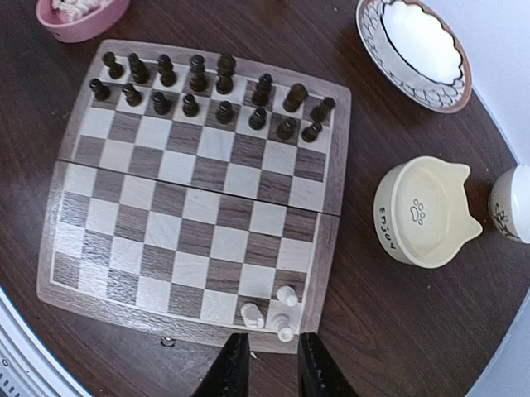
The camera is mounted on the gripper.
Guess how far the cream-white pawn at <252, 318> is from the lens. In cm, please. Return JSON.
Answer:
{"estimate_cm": 22.8}
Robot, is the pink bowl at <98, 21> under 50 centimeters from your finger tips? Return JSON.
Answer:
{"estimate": true}
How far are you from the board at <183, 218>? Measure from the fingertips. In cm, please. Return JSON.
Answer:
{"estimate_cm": 17.2}
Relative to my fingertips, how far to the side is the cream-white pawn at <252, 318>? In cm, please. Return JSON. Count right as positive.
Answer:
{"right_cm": -1.6}
